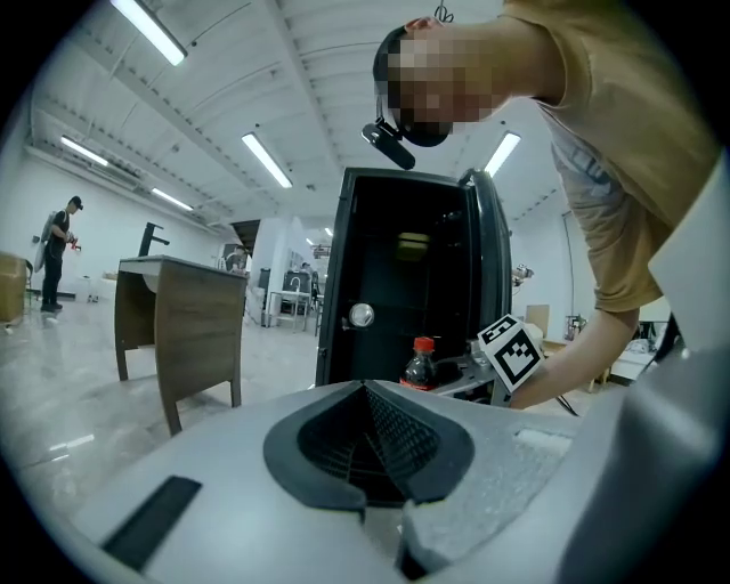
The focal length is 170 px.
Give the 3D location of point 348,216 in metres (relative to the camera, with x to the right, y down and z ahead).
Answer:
(-0.043, -0.201, 0.428)

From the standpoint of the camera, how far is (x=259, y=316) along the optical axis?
3485 mm

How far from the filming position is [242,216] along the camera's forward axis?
13.211 ft

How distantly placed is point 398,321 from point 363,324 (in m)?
0.28

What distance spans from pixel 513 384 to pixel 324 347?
14.51 inches

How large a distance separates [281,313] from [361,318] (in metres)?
3.97

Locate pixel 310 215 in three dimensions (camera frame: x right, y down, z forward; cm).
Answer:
(-136.2, -196.1, 401.3)

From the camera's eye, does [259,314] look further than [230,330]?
Yes

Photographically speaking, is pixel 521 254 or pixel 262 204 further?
pixel 262 204

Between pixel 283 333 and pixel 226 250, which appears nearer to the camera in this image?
pixel 283 333

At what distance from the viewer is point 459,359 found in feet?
0.82

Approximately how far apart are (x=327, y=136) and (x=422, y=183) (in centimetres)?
244.0

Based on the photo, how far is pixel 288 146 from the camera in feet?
6.86

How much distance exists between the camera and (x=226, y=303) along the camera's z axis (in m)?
0.72

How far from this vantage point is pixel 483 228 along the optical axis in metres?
0.38

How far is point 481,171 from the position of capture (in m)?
0.36

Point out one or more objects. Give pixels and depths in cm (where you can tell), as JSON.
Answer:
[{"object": "open fridge", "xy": [411, 275], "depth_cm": 70.3}, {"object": "wooden desk", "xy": [184, 332]}, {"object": "bottle", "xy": [421, 366], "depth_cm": 23.1}]

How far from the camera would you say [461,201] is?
437mm
